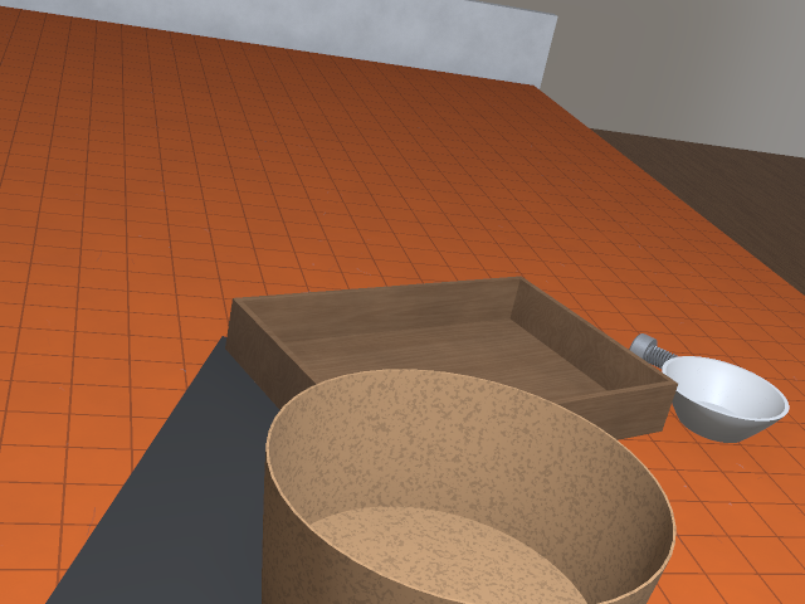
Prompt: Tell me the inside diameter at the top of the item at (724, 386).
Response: roughly 9 centimetres

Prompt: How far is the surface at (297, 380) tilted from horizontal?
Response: roughly 90°

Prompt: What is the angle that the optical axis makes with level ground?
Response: roughly 23°

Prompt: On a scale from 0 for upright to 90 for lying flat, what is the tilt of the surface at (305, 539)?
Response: roughly 6°

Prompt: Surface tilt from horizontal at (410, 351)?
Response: roughly 0°

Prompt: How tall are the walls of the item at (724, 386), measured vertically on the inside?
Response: roughly 3 centimetres

